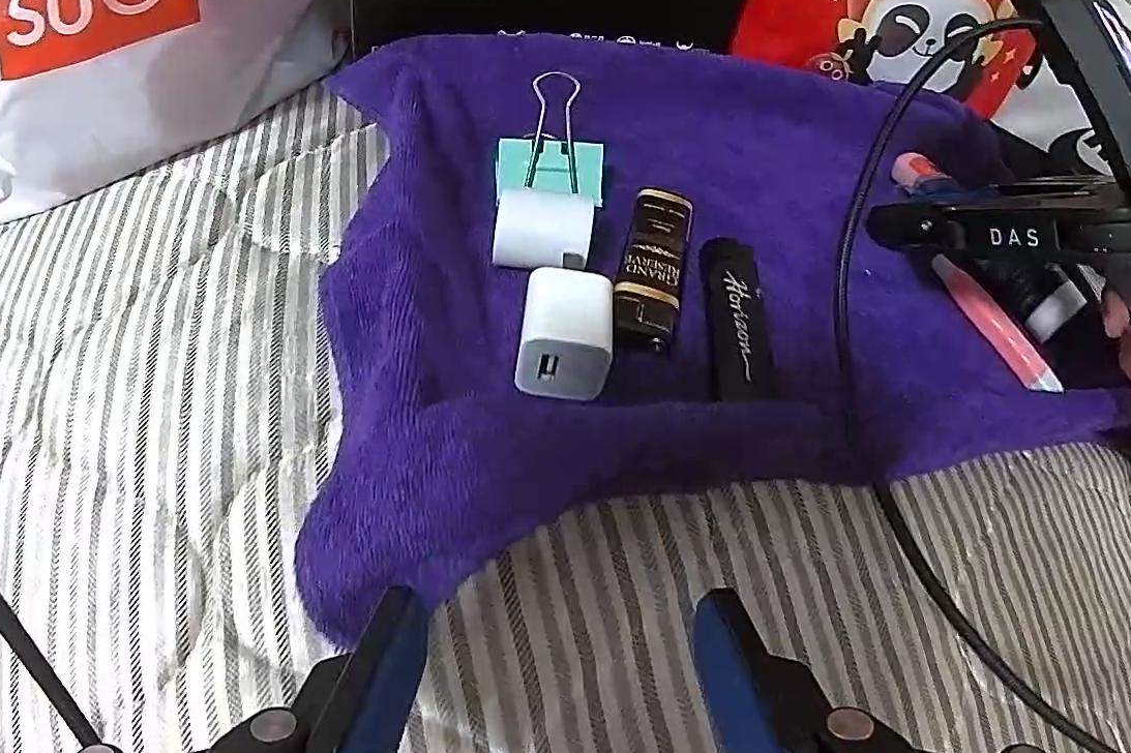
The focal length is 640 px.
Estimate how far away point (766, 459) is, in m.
0.18
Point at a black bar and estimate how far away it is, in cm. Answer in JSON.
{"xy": [740, 323], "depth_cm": 20.7}
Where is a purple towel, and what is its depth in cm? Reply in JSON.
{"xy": [696, 137], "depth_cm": 27.8}
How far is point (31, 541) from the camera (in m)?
0.15
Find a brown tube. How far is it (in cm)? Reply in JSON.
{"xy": [655, 271], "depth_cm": 21.4}
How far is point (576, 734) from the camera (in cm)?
15.2
